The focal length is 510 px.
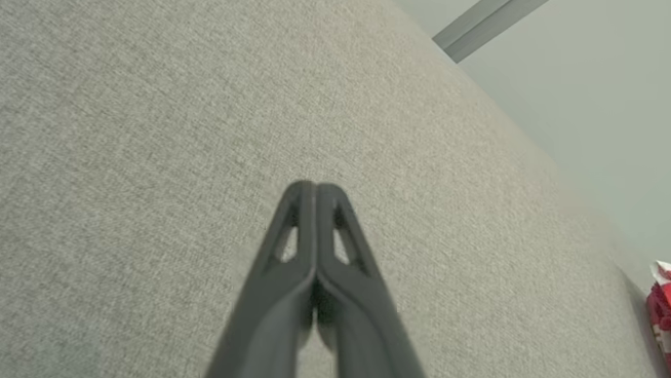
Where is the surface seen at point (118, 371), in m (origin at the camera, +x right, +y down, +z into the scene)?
(-0.061, 0.052, 0.139)

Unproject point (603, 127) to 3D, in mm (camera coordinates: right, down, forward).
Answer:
(439, -100, 852)

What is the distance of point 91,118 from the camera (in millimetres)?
160

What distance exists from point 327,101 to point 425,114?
0.100m

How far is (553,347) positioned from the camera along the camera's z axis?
0.313 metres

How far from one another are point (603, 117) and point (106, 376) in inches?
34.51

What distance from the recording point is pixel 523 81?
0.815m

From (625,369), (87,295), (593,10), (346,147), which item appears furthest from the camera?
(593,10)

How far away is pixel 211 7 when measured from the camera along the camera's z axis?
22.6cm

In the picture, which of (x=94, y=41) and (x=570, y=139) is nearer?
(x=94, y=41)

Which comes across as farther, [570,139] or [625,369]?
[570,139]

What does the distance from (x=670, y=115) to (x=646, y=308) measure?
1.552ft

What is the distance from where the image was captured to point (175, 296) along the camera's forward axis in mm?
158

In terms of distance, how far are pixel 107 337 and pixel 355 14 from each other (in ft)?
0.864

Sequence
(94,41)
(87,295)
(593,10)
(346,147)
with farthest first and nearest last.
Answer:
(593,10)
(346,147)
(94,41)
(87,295)

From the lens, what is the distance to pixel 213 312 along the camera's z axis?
16.6 centimetres

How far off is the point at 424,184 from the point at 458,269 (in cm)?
5.0

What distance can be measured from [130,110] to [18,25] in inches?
1.75

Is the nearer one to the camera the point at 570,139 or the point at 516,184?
the point at 516,184

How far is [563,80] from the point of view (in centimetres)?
80.5

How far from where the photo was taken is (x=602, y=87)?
803mm

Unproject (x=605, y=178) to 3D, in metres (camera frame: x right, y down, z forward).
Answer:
(0.477, -0.019, 0.922)

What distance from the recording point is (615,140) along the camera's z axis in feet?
2.838
